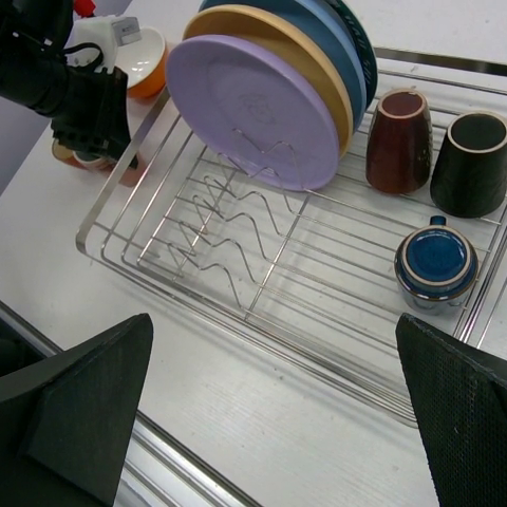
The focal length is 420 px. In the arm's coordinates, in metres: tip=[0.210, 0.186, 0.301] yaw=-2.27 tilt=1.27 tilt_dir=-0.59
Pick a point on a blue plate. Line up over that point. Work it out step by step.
Blue plate: pixel (312, 16)
Where the gripper would land: (373, 381)
Offset right in the picture ~ -0.001 m
Offset up in the picture ~ 0.271 m
Picture right, in the arm's axes = (cos(yaw), sin(yaw)) = (cos(-2.27), sin(-2.27)) = (-0.644, -0.765)
Picture up, in the arm's axes = (-sin(yaw), cos(yaw)) = (0.765, -0.644)
Move = offset right * picture right + offset up * picture up = -0.001 * (-0.644, -0.765) + 0.271 * (0.765, -0.644) = (0.208, -0.174) m
Goal = tip + move = (0.210, 0.186) + (0.208, -0.174) = (0.418, 0.012) m
Length of the move = sqrt(0.208**2 + (-0.174)**2) = 0.271 m
Lined up to begin with (within 0.02 m)? 0.271 >= 0.02, so no
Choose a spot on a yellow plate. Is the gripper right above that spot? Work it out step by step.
Yellow plate: pixel (256, 25)
Where the gripper would land: (373, 381)
Offset right in the picture ~ -0.046 m
Offset up in the picture ~ 0.267 m
Picture right, in the arm's axes = (cos(yaw), sin(yaw)) = (cos(-2.27), sin(-2.27)) = (-0.644, -0.765)
Picture up, in the arm's axes = (-sin(yaw), cos(yaw)) = (0.765, -0.644)
Move = offset right * picture right + offset up * picture up = -0.046 * (-0.644, -0.765) + 0.267 * (0.765, -0.644) = (0.234, -0.137) m
Goal = tip + move = (0.210, 0.186) + (0.234, -0.137) = (0.444, 0.049) m
Length of the move = sqrt(0.234**2 + (-0.137)**2) = 0.271 m
Lined up (within 0.02 m)? 0.271 >= 0.02, so no
